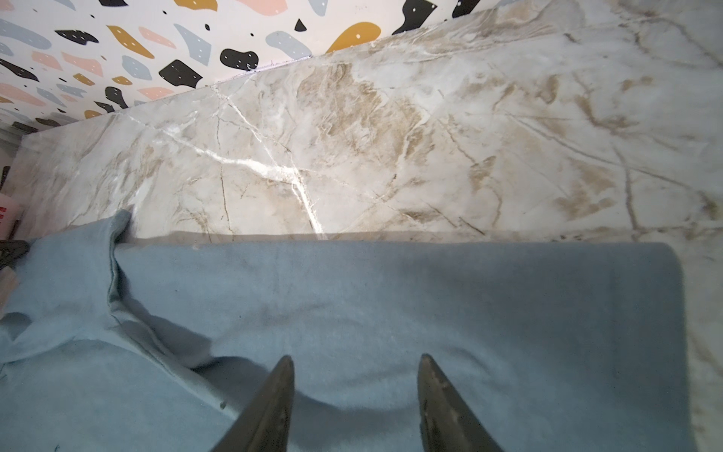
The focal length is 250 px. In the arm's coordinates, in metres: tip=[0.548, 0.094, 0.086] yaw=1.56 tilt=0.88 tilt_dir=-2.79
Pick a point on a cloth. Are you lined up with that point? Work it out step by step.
Cloth: at (551, 327)
Going straight down, the gripper lands at: (395, 350)
Offset right in the image ≈ 0.078 m
Offset up in the image ≈ 0.012 m
Image right, in the arm's axes = (cos(yaw), sin(yaw)) = (cos(1.56), sin(1.56)) = (0.011, 1.000)
Image up, in the arm's axes = (-sin(yaw), cos(yaw)) = (-1.000, 0.011)
Move = offset right * image right + offset up * image up = 0.078 * (0.011, 1.000) + 0.012 * (-1.000, 0.011) = (-0.011, 0.078) m
New position = tip + move = (0.548, 0.094) + (-0.011, 0.078) = (0.537, 0.172) m
Length of the move = sqrt((-0.011)^2 + 0.078^2) = 0.079 m
Lined up (within 0.02 m)? 0.079 >= 0.02, so no
